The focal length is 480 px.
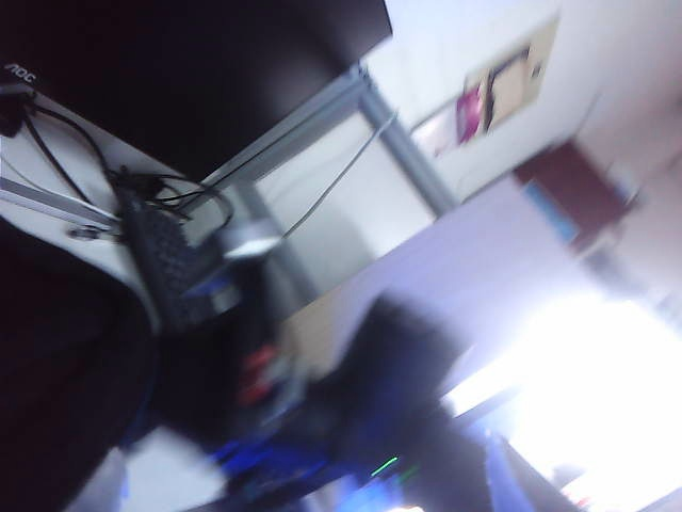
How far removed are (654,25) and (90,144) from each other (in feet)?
4.96

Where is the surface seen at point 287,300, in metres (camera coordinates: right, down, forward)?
(-0.106, 0.072, 0.812)

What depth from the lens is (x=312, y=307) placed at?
67.9cm

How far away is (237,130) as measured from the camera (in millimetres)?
593

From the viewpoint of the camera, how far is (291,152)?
859mm

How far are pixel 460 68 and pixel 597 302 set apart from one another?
658 millimetres

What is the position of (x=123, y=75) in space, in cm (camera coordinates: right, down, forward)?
(-20.8, -16.7, 44.5)

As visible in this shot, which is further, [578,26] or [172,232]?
[578,26]

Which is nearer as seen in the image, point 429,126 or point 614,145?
point 429,126

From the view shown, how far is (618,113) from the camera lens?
6.500 ft

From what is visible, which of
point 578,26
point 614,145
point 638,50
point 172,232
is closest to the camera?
point 172,232

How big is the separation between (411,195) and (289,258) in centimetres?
23.2

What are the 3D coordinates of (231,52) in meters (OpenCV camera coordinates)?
(-0.118, -0.203, 0.483)

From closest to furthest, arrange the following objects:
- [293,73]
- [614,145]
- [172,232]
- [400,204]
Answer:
1. [293,73]
2. [172,232]
3. [400,204]
4. [614,145]

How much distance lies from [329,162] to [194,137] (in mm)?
317

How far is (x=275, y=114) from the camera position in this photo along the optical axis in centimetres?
60.2

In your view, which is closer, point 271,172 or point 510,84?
point 271,172

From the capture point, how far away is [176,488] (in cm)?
40.9

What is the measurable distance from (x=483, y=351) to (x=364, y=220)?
31.1cm

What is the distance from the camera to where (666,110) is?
2.04 metres

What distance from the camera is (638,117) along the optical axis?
6.739ft

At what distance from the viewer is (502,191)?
25.30 inches

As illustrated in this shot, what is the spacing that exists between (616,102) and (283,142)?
1.54 m
